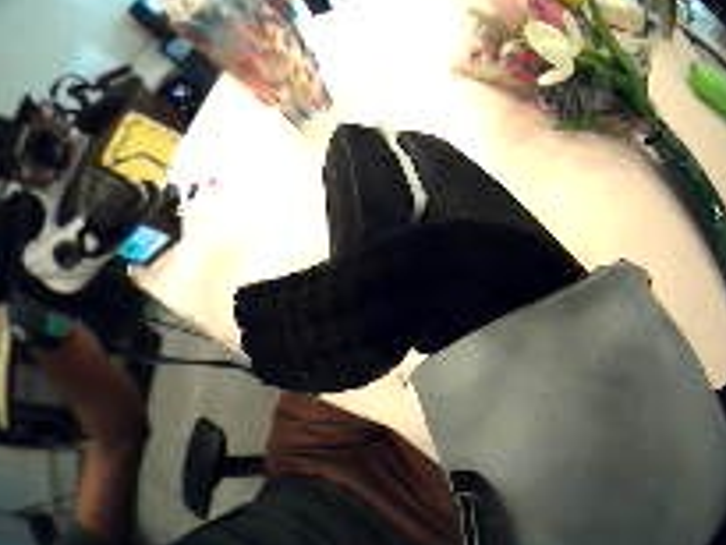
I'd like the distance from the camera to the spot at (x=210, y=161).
0.478 metres.
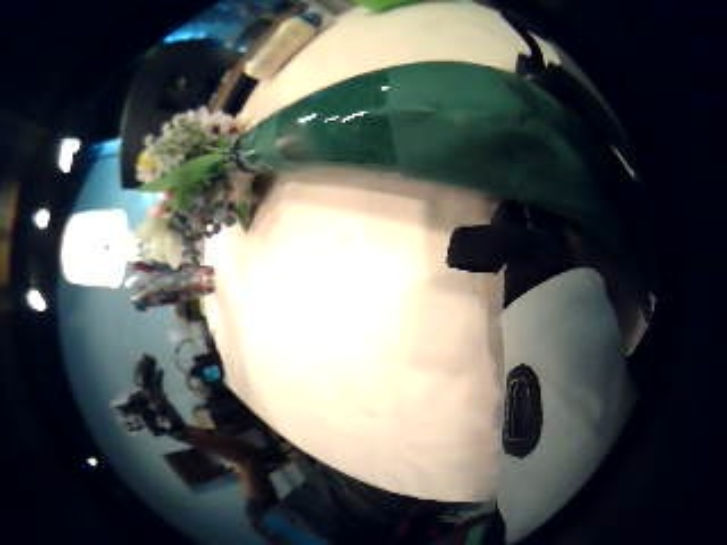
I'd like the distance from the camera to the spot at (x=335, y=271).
0.121 metres.
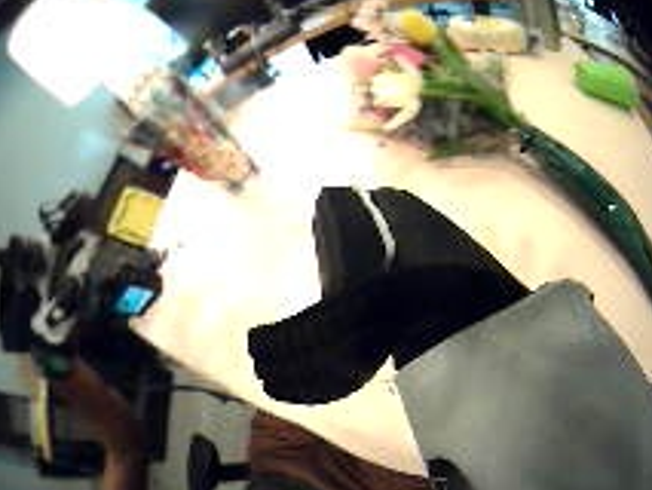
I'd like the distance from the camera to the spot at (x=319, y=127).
0.422 metres.
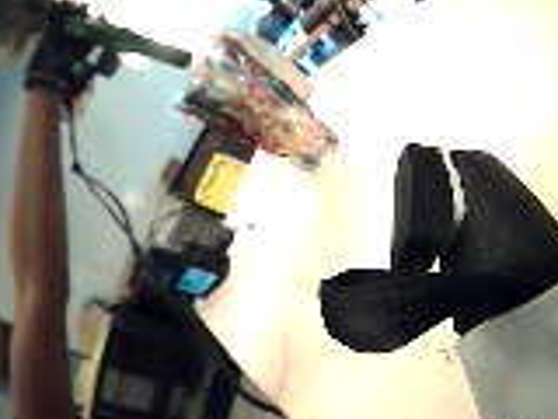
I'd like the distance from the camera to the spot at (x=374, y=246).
0.254 metres.
